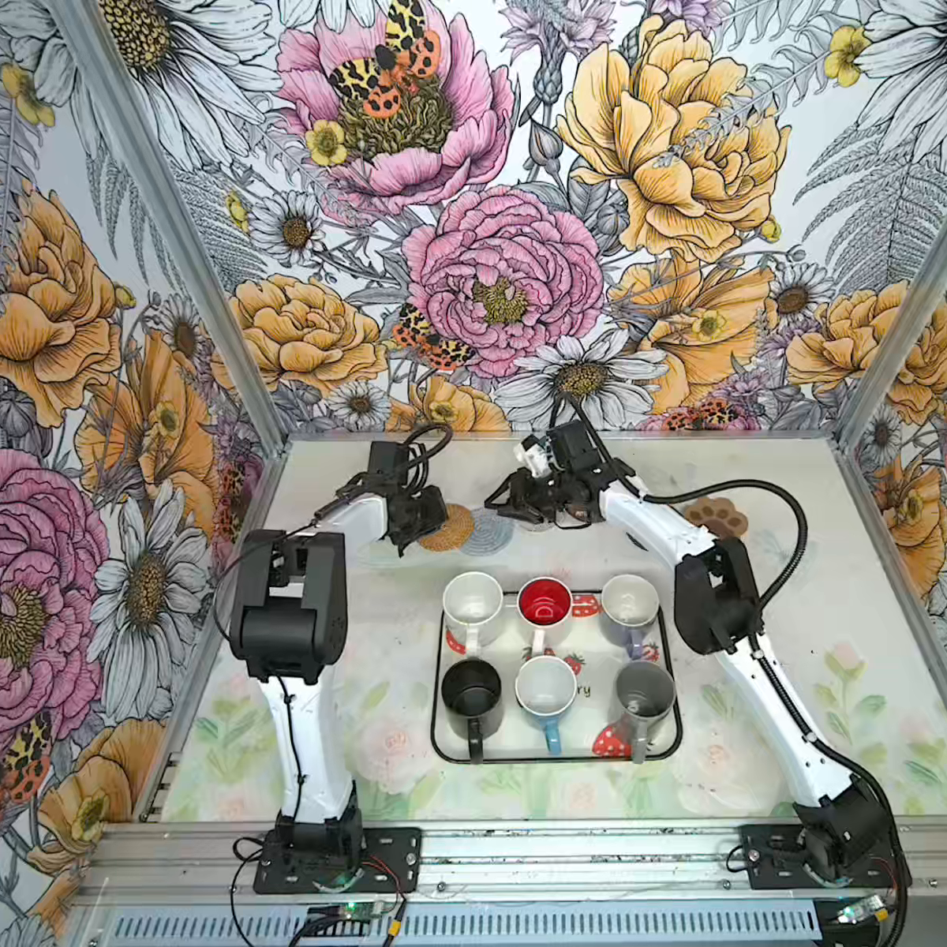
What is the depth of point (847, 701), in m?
0.891
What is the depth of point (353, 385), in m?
1.203
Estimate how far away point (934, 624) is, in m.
1.021
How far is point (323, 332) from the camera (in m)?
1.098
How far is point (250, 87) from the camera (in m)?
0.813
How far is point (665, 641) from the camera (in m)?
0.938
